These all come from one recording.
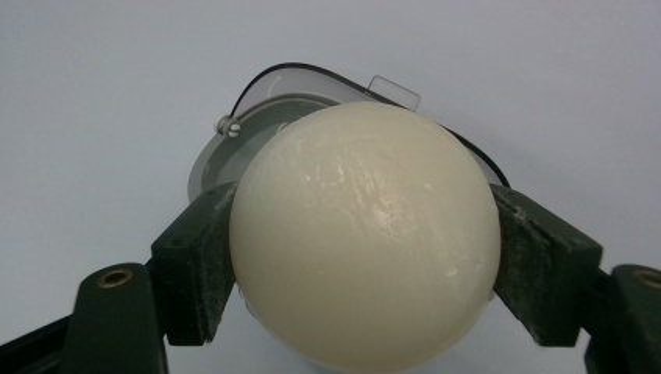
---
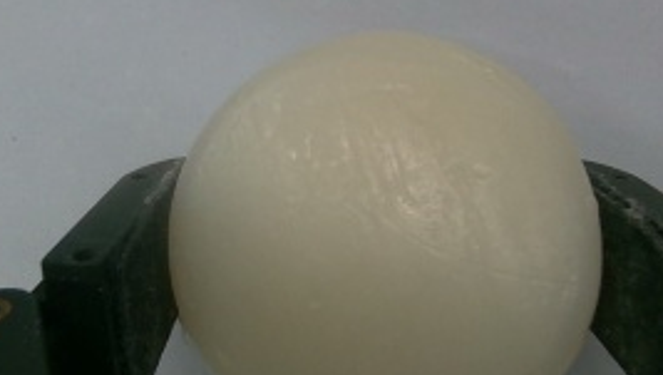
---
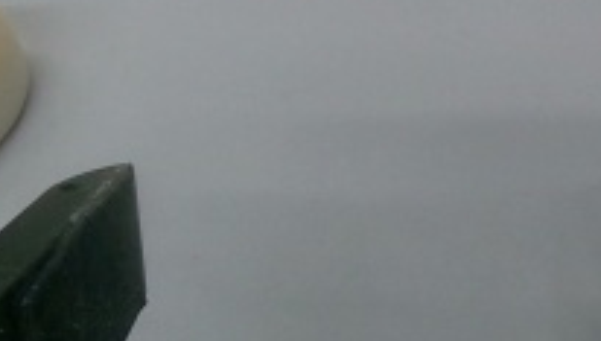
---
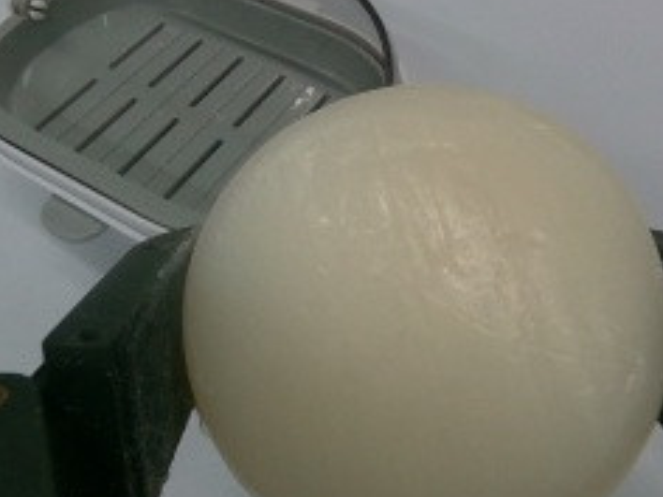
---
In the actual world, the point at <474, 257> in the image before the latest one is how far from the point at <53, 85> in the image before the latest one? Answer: 0.126 meters.
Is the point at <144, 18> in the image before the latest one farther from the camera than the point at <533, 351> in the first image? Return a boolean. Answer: True
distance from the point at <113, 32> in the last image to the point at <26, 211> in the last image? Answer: 0.073 meters.
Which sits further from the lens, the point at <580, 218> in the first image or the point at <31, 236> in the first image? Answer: The point at <31, 236> in the first image.
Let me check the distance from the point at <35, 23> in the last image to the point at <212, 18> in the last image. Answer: 0.055 meters.
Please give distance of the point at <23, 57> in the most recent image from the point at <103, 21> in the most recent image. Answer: 0.028 meters.
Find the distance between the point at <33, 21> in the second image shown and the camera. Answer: 0.128 meters.
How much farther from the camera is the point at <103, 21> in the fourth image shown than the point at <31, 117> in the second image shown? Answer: 0.085 meters.
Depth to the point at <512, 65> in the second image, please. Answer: 0.112 meters.
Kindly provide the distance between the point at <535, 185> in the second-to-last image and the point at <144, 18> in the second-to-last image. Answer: 0.124 meters.
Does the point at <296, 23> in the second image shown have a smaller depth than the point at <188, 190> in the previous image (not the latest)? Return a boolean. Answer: True
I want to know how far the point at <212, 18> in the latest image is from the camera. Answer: 0.202 meters.
